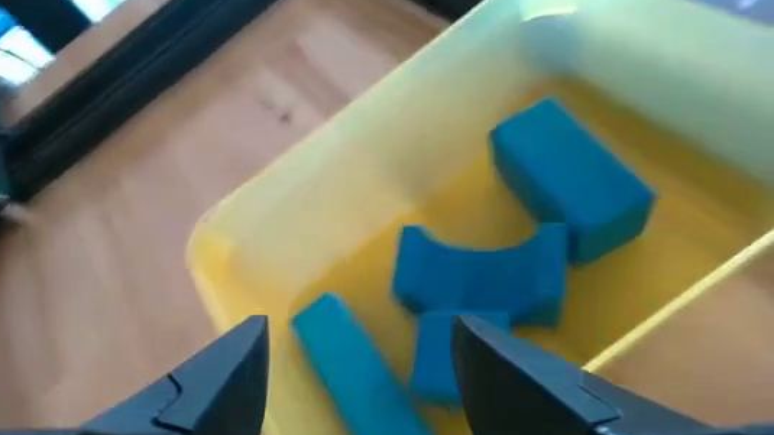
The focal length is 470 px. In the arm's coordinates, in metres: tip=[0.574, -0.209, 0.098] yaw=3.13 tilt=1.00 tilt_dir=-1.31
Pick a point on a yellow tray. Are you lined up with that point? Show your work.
Yellow tray: at (608, 49)
Spot straight below the gripper: (424, 405)
Error right in the image ≈ 0.094 m
Error up in the image ≈ 0.126 m
Image right, in the arm's axes = (cos(yaw), sin(yaw)) = (cos(3.13), sin(3.13)) = (-1.000, 0.012)
Image up, in the arm's axes = (-sin(yaw), cos(yaw)) = (-0.012, -1.000)
Move = error right × image right + error up × image up = 0.094 × (-1.000, 0.012) + 0.126 × (-0.012, -1.000) = (-0.096, -0.125) m
Target = tip + move = (0.574, -0.209) + (-0.096, -0.125) = (0.478, -0.334) m
Length of the move = √((-0.096)² + (-0.125)²) = 0.158 m
Lined up (within 0.02 m)? 0.158 ≥ 0.02, so no
